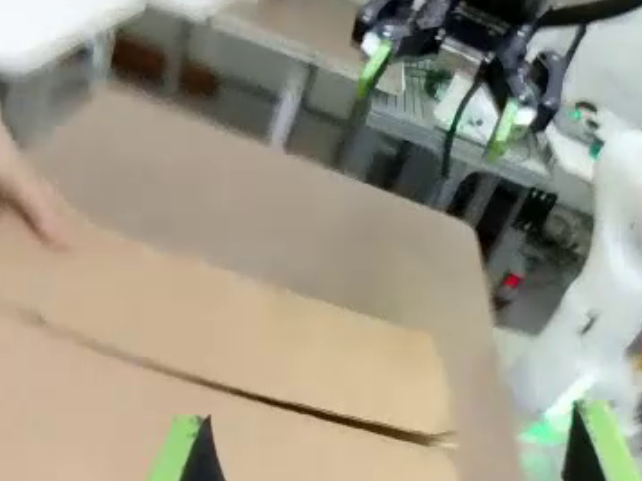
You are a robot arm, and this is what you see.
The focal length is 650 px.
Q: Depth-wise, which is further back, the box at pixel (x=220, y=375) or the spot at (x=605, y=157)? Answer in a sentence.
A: That's the spot at (x=605, y=157).
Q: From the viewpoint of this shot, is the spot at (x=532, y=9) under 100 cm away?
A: Yes.
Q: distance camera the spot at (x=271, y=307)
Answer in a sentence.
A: It's 46.8 cm away.
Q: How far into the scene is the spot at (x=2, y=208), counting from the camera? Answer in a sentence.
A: It's about 44.9 cm away.
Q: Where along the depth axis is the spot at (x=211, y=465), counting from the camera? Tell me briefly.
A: About 13.4 cm.
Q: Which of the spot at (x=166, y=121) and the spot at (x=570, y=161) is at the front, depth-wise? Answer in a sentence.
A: The spot at (x=166, y=121) sits closer.
